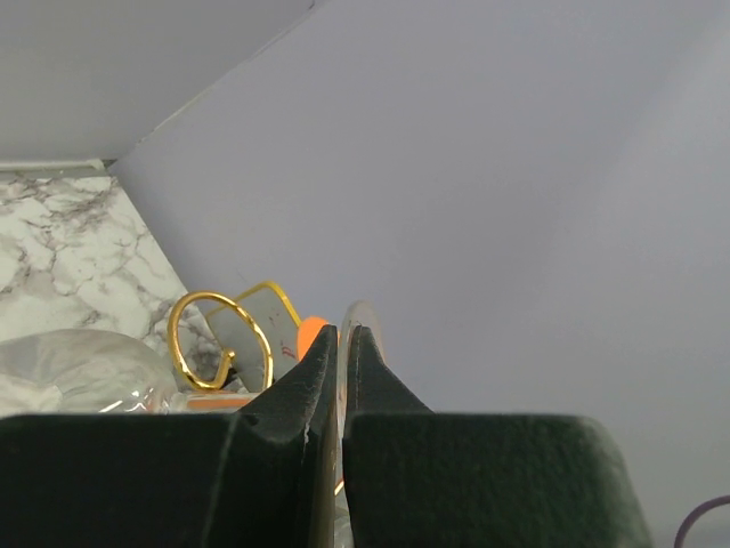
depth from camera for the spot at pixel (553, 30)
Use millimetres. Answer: Around 550 mm
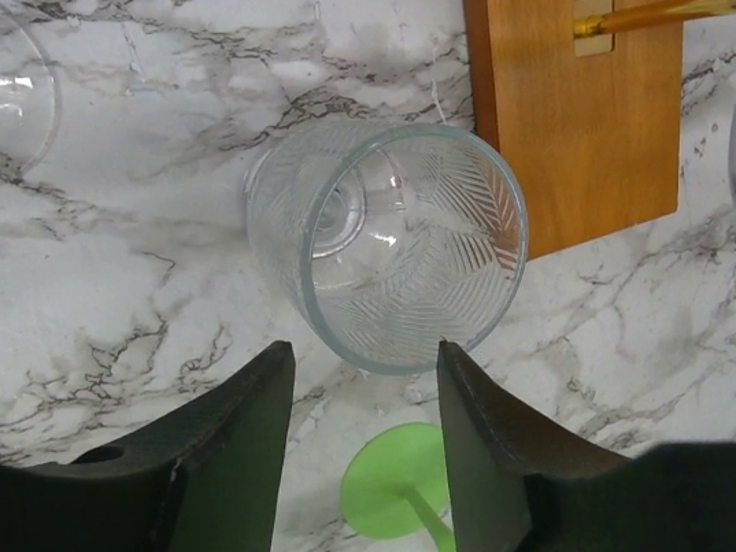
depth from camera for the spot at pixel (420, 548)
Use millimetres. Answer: Around 325 mm
